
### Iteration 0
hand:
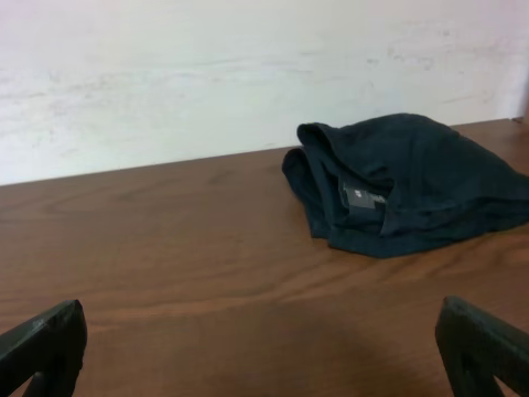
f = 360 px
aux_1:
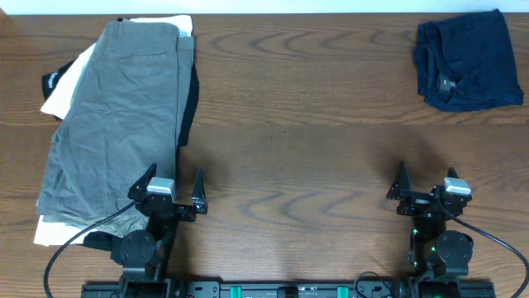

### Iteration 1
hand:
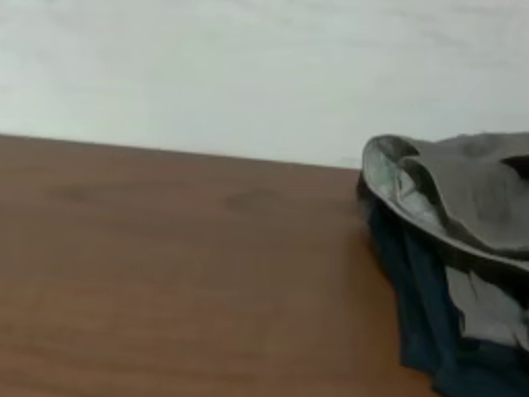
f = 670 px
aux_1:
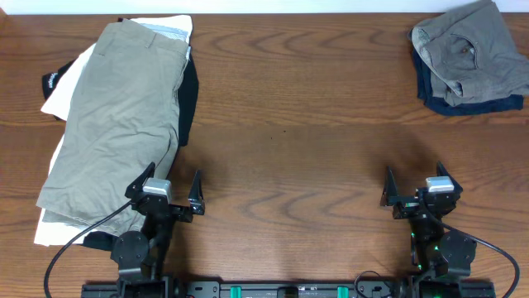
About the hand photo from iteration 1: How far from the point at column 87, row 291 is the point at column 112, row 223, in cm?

8.8 cm

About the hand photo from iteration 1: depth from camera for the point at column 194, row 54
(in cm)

58.5 cm

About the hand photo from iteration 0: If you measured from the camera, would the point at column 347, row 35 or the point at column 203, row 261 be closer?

the point at column 203, row 261

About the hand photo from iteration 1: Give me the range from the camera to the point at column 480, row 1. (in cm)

56.6 cm

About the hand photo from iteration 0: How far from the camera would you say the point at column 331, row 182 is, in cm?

42.8 cm

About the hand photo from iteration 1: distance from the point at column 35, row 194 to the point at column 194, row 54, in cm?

18.2 cm

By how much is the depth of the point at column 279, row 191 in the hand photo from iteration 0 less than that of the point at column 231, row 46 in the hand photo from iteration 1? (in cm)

7.9 cm

